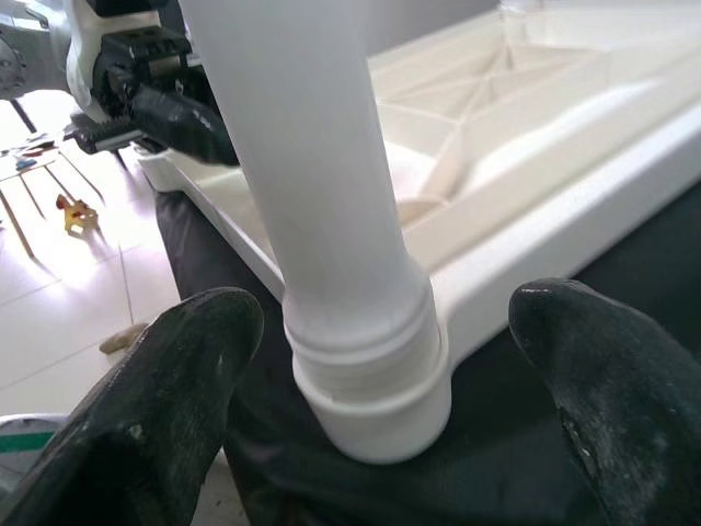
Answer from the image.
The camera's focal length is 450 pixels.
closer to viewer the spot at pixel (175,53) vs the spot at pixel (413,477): The spot at pixel (413,477)
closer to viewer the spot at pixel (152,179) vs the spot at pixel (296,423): The spot at pixel (296,423)
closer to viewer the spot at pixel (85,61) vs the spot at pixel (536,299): The spot at pixel (536,299)
